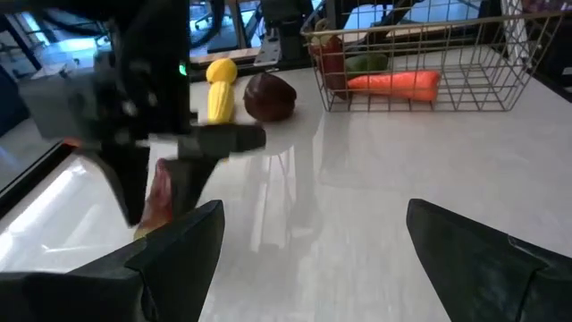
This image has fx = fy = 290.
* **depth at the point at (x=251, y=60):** 0.619 metres
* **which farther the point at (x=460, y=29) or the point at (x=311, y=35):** The point at (x=460, y=29)
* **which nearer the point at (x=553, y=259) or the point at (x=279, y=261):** The point at (x=553, y=259)
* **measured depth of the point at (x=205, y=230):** 0.088 metres
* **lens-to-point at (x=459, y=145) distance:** 0.331 metres
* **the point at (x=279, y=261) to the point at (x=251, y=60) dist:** 0.483 metres
